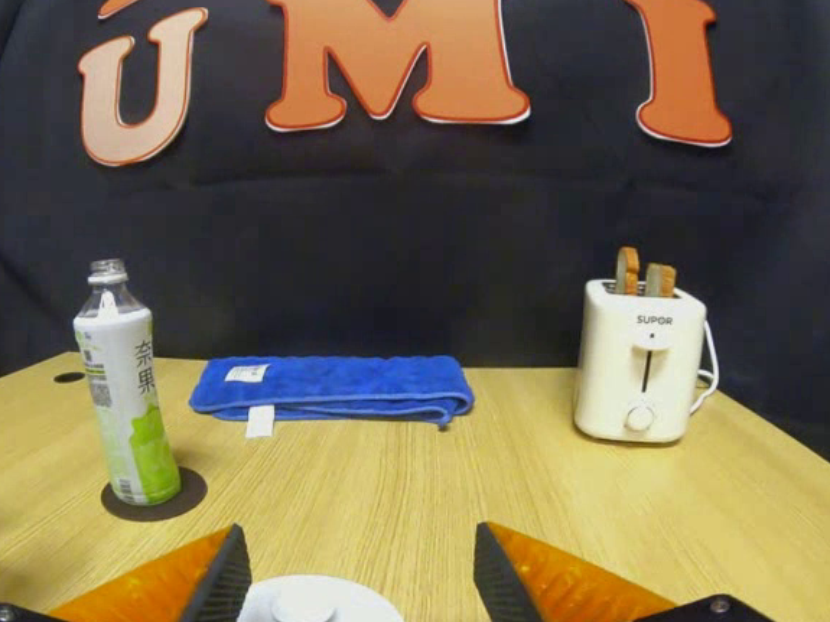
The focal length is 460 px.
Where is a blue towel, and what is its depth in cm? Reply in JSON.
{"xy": [322, 386], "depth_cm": 57.4}
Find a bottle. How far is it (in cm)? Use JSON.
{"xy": [116, 321], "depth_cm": 27.8}
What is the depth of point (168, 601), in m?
0.09
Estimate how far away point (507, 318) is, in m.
0.65
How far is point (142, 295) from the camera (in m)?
0.78
